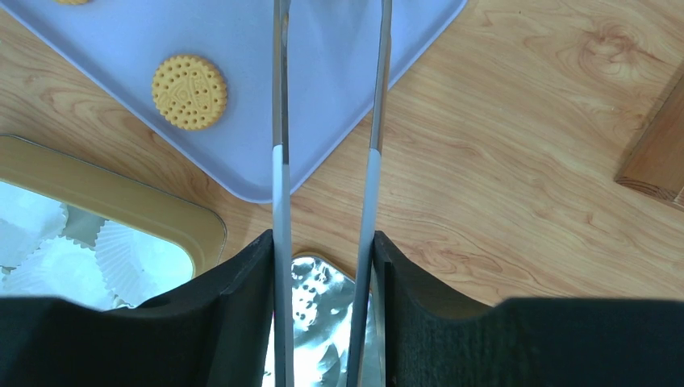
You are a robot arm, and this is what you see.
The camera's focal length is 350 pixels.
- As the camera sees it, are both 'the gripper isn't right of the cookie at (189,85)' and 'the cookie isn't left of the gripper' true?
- no
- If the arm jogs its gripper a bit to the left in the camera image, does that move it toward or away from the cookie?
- toward
